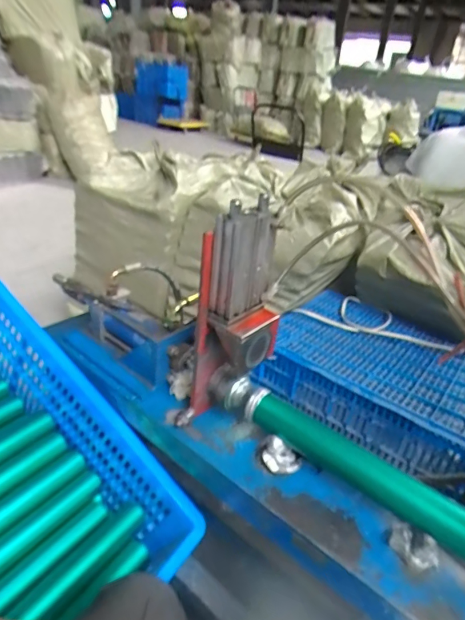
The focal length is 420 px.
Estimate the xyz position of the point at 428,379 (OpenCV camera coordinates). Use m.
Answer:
(0.495, 0.177, 1.073)

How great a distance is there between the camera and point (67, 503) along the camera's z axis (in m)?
0.786

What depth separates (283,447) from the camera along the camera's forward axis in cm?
62.3

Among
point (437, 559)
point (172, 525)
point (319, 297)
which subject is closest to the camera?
point (437, 559)

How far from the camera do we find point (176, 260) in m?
1.308

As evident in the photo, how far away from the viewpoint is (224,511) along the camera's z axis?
93.9cm

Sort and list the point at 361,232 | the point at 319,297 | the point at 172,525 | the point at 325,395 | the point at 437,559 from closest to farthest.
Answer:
the point at 437,559, the point at 172,525, the point at 325,395, the point at 361,232, the point at 319,297

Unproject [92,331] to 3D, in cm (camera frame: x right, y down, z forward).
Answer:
(-28.7, 4.4, 86.7)

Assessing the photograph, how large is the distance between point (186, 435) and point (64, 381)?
0.283 meters

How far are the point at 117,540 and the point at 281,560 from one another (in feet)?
1.186

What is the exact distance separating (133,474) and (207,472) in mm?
192

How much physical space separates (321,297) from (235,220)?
3.200ft

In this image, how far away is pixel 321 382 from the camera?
1081 mm

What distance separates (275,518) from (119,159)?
4.125 feet

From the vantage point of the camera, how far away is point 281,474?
2.023ft

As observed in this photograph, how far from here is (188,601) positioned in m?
0.790

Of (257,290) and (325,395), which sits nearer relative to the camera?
(257,290)

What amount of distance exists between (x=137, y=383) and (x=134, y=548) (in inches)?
11.20

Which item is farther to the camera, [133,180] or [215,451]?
[133,180]

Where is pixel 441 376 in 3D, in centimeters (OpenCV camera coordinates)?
(53.7, 17.1, 108.8)

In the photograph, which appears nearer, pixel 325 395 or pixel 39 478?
pixel 39 478

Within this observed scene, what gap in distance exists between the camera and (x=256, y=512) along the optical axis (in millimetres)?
591

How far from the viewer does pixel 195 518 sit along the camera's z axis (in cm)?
71.5
